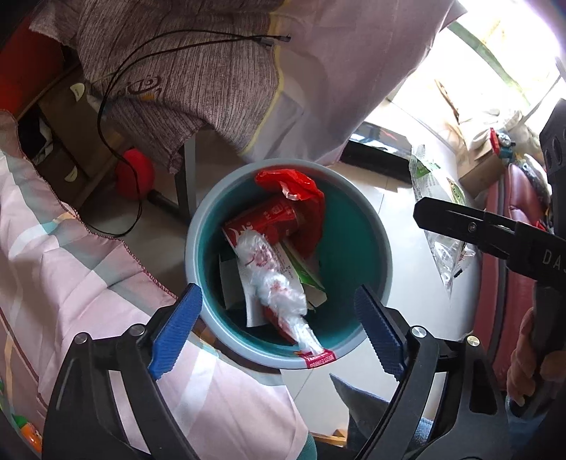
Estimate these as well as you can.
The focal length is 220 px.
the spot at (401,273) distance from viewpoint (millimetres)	738
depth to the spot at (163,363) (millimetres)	61
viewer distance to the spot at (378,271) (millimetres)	244
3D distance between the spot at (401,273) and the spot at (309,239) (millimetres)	619
